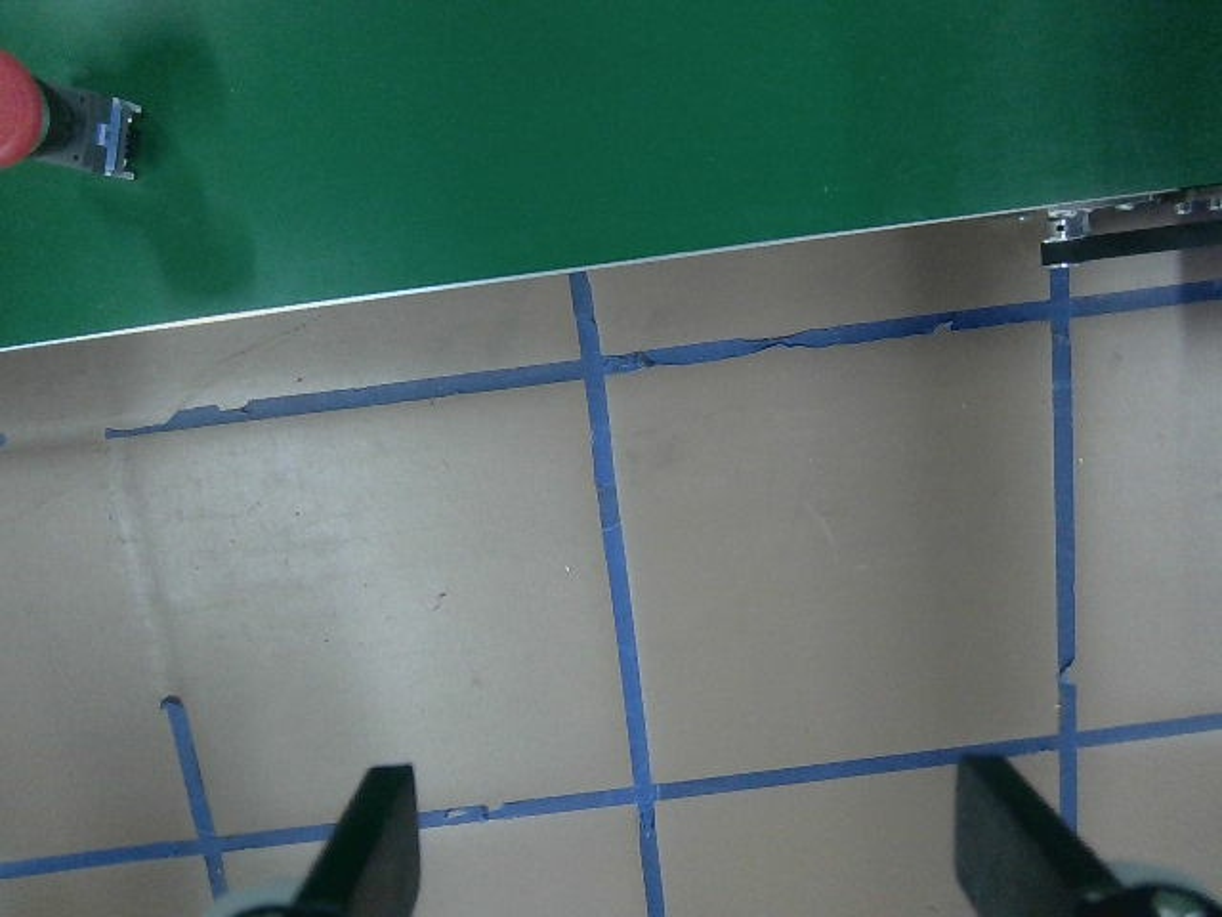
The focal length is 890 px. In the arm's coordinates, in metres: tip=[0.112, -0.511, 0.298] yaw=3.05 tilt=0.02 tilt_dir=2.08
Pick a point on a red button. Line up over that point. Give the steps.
Red button: pixel (20, 90)
Going straight down, the gripper lands at: (631, 493)
Offset right in the picture ≈ -0.203 m
Offset up in the picture ≈ 0.167 m
Picture right, in the arm's axes = (cos(yaw), sin(yaw)) = (cos(3.05), sin(3.05)) = (-0.996, 0.091)
Picture up, in the arm's axes = (-sin(yaw), cos(yaw)) = (-0.091, -0.996)
Move = offset right * picture right + offset up * picture up = -0.203 * (-0.996, 0.091) + 0.167 * (-0.091, -0.996) = (0.187, -0.185) m
Target = tip + move = (0.112, -0.511) + (0.187, -0.185) = (0.299, -0.696) m
Distance to move = sqrt(0.187^2 + (-0.185)^2) = 0.263 m
Lined up already (within 0.02 m)? 0.263 >= 0.02, so no
